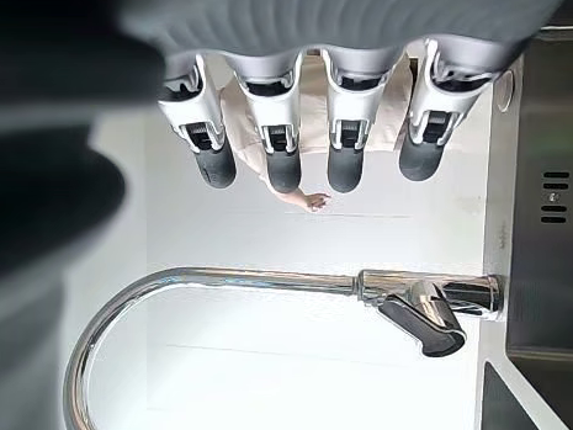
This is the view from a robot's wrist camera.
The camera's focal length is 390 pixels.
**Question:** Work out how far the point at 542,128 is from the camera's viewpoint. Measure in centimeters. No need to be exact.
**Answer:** about 36 cm

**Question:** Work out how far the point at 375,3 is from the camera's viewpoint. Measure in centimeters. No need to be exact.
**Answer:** about 6 cm

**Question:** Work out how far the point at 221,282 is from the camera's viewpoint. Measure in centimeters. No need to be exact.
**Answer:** about 38 cm

